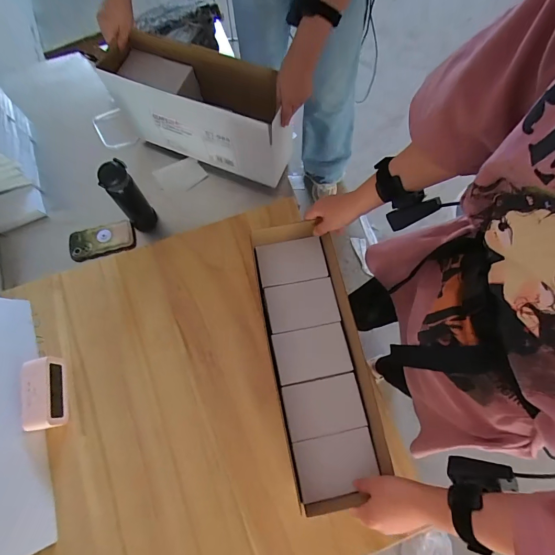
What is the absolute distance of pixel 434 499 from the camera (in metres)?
0.413

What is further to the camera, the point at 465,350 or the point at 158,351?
the point at 158,351

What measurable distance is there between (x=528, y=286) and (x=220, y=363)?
0.631 metres

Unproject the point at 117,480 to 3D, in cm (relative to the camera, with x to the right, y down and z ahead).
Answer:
(-32.7, 41.4, 72.5)

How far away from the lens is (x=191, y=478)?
728 millimetres

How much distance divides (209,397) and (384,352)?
73.3cm

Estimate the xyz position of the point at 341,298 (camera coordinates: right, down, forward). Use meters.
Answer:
(0.115, 0.038, 0.644)

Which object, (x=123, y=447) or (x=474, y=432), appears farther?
(x=123, y=447)

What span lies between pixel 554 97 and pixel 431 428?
0.472m

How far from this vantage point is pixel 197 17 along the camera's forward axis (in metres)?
1.038

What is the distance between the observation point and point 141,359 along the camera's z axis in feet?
2.635

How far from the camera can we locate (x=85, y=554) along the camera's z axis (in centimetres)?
66.6

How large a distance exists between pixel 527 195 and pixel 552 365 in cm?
14.2

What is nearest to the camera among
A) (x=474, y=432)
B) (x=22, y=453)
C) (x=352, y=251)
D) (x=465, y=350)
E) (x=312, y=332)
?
(x=465, y=350)

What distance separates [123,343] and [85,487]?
0.961 ft

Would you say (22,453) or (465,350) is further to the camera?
(22,453)

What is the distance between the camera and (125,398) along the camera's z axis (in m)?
0.780

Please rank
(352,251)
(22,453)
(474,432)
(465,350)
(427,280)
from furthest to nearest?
(352,251)
(22,453)
(427,280)
(474,432)
(465,350)

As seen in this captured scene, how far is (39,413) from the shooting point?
70.7 cm

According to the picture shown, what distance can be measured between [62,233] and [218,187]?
1.589 feet

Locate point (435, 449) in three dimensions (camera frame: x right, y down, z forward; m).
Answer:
(0.239, 0.259, 0.535)

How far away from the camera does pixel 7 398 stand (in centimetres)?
74.2

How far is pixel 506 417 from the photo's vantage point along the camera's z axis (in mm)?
393
